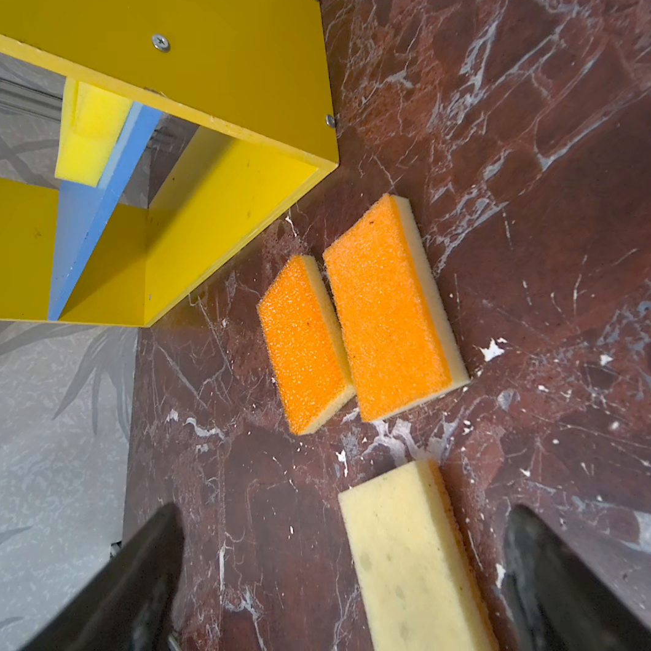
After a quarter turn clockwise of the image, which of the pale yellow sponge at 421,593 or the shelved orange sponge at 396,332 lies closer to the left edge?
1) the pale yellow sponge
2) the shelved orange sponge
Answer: 1
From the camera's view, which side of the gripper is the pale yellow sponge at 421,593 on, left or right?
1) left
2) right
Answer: 2
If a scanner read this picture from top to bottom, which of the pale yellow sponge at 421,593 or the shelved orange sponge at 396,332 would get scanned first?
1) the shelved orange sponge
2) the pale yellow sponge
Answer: 1
